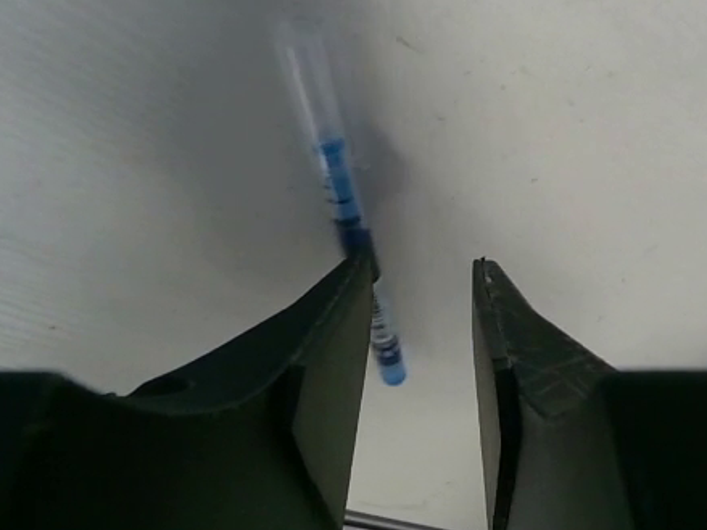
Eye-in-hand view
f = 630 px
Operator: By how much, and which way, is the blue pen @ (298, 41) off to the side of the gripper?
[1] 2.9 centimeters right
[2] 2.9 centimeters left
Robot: [2]
